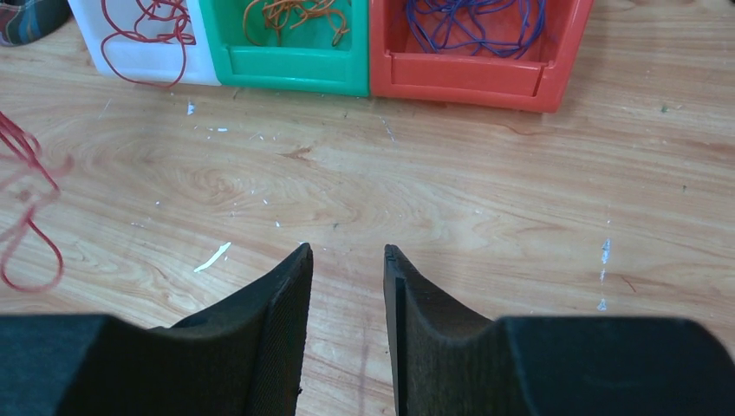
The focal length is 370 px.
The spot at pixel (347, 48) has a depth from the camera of 299 mm.
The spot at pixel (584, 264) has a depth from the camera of 222 mm.
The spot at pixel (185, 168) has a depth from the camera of 305 mm.
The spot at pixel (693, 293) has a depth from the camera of 206 mm.
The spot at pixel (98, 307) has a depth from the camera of 284 mm.
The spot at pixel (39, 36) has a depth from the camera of 392 mm.
